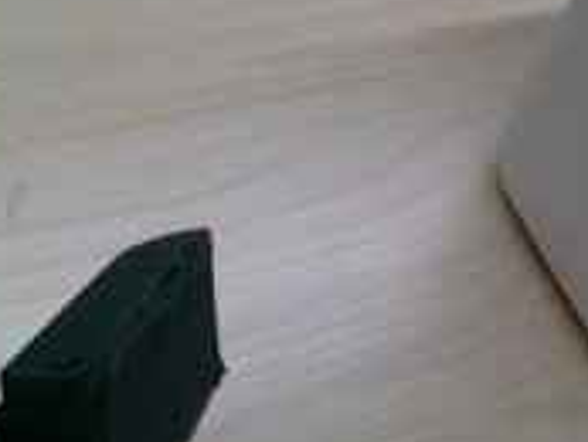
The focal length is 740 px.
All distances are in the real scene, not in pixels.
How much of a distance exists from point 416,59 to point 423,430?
0.163 meters

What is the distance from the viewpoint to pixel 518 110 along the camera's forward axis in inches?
9.93

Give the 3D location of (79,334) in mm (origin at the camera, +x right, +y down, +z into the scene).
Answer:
(-21, 11, 77)

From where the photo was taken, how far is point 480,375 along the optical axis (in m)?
0.238

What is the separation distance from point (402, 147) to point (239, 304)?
0.094 meters

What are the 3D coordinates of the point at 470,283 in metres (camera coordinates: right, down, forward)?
(0.064, 0.023, 0.257)

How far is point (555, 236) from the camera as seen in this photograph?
0.799ft

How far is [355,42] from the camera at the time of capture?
0.317 m

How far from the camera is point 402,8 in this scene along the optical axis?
0.334 m

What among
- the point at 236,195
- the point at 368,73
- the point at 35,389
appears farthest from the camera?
the point at 368,73

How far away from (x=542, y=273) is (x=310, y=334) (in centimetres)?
9.1

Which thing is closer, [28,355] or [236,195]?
[28,355]

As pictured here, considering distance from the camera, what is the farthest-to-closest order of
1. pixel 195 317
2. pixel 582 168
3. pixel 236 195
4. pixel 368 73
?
1. pixel 368 73
2. pixel 236 195
3. pixel 582 168
4. pixel 195 317

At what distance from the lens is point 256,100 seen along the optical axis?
0.290 m

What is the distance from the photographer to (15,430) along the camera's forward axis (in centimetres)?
7.2

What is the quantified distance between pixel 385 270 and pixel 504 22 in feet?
0.510

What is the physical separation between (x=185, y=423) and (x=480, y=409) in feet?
0.533

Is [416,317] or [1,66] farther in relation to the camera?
[1,66]

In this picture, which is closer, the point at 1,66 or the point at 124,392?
the point at 124,392

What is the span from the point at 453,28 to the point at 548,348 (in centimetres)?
15.8

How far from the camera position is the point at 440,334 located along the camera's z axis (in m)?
0.244

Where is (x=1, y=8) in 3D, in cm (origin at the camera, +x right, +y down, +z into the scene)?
(-10.8, -7.9, 29.7)

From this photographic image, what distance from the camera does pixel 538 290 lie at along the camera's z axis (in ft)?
0.853
